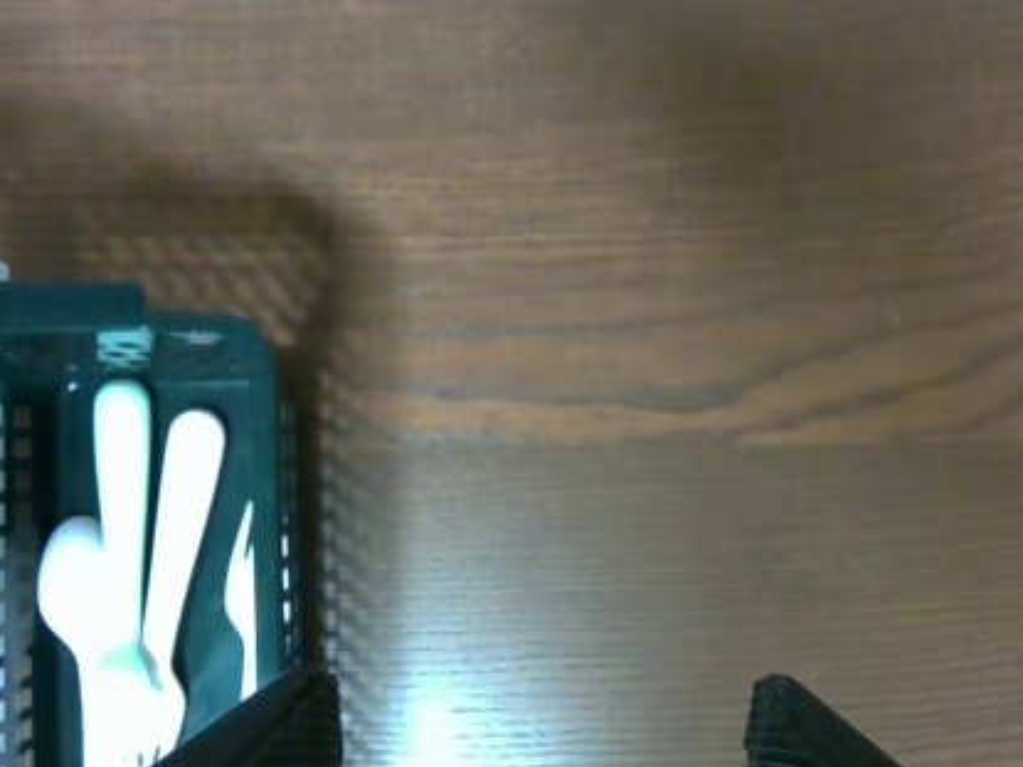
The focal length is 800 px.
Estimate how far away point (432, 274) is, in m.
0.333
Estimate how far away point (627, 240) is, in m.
0.334
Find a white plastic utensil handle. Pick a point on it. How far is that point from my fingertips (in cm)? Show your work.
Where the fingertips would meet: pixel (535, 734), depth ≈ 9.5 cm
White plastic utensil handle: pixel (195, 435), depth ≈ 31.8 cm
Forward = object depth − fingertip depth = 31.8 − 9.5 = 22.3 cm
Right of the fingertips ≈ -13.6 cm
Down from the fingertips ≈ -3.7 cm
Straight-line distance = √(forward² + right² + down²) = √(22.3² + (-13.6)² + (-3.7)²) = 26.4 cm
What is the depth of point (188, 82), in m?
0.331
